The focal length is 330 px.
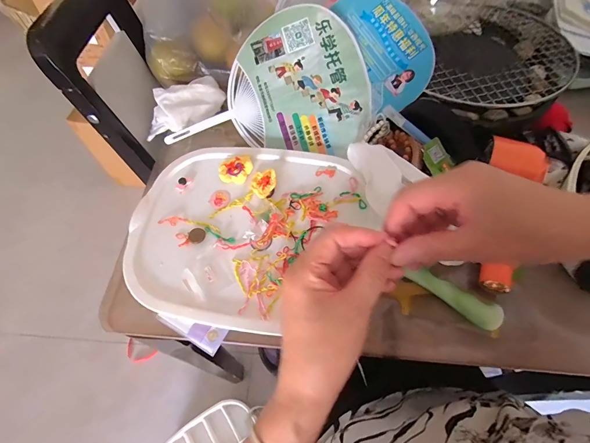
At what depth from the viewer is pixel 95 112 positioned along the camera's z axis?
0.46m

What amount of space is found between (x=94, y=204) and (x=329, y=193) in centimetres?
114.5

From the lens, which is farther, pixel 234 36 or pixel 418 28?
pixel 234 36

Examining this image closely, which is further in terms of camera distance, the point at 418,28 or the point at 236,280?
the point at 418,28

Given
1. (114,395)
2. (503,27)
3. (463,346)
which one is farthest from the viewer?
(114,395)

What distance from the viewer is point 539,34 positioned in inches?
19.03

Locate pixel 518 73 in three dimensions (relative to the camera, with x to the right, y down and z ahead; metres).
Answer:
(0.298, -0.197, 0.436)

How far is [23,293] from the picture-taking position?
112.7 cm

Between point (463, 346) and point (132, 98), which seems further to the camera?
point (132, 98)

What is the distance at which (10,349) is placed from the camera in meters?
1.04

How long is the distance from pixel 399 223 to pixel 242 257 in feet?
0.70

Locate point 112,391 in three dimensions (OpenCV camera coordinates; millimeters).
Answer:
(-600, 560, 1078)

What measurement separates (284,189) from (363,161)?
0.11m

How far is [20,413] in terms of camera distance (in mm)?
969

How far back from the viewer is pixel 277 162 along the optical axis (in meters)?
0.46

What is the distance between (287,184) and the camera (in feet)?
1.45

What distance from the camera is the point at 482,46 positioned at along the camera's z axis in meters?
0.50

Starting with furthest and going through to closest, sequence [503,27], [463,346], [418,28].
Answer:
1. [503,27]
2. [418,28]
3. [463,346]

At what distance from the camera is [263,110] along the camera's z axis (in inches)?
19.05

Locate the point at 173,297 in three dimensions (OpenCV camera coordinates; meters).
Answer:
(-0.140, 0.089, 0.379)

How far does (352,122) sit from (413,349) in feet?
0.99

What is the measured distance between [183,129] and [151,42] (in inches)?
6.23

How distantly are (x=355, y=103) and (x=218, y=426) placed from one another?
37.43 inches
